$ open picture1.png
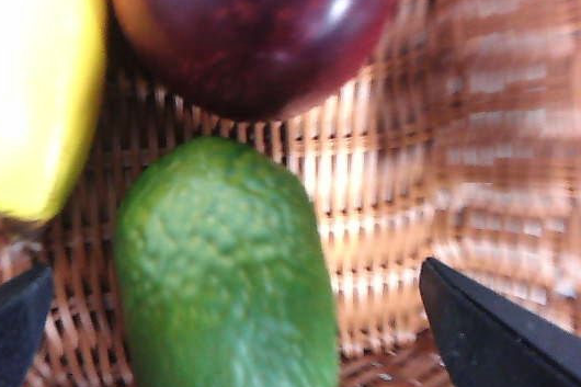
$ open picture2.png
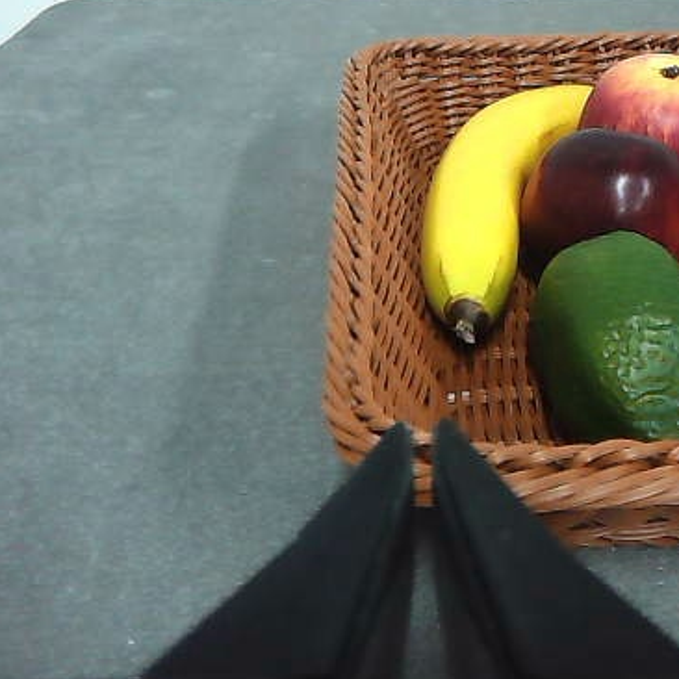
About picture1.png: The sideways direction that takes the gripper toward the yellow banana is left.
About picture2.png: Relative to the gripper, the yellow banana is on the right.
